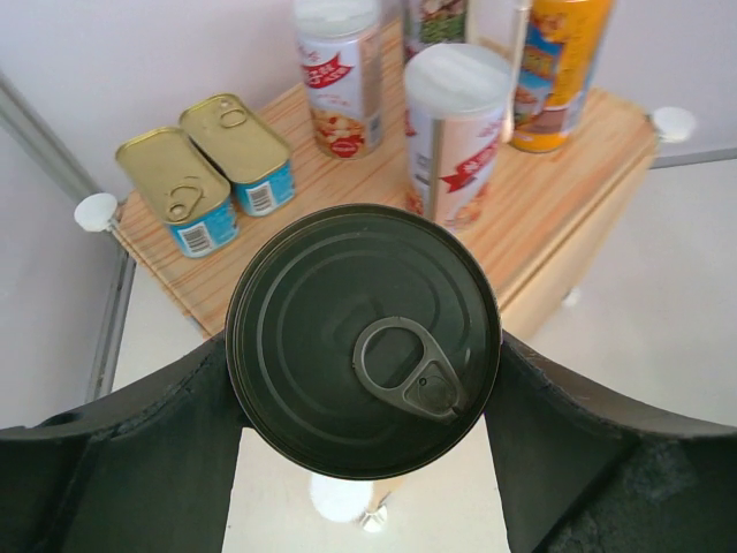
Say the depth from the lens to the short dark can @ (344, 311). 0.121 metres
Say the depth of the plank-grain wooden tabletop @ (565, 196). 0.360 metres
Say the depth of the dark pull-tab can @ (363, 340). 0.119 metres
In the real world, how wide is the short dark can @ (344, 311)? 0.072 metres
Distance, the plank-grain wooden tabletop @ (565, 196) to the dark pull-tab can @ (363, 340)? 0.300 metres
